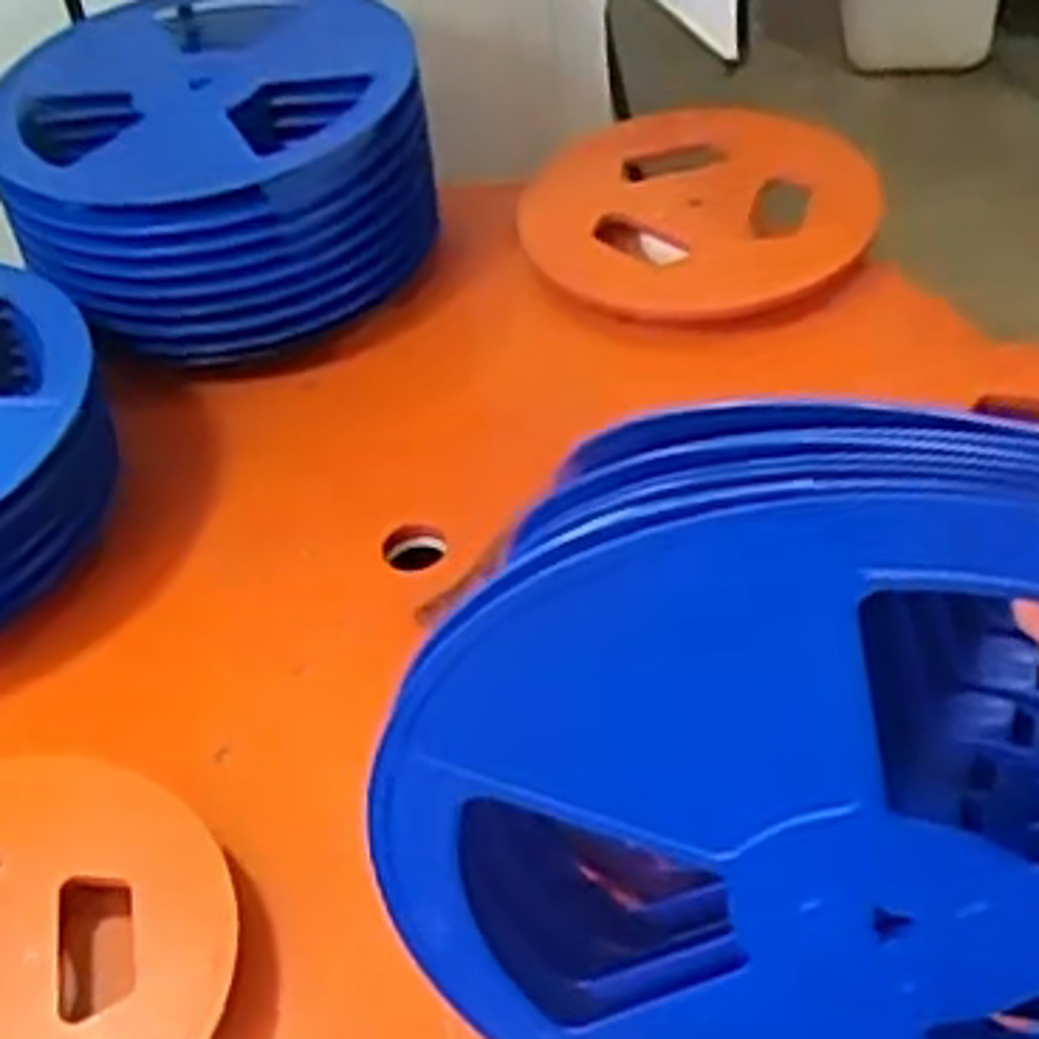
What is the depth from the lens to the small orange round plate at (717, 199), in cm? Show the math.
Edge pixels: (517, 215), (882, 215)
Actual span parallel to the image plane ≈ 28.1 cm
Span in the image = 882 − 517 = 365 px
Focal length ≈ 1590 px
Distance from the camera = focal length × actual span ÷ span in the image = 1590 × 28.1 ÷ 365 = 122.4 cm
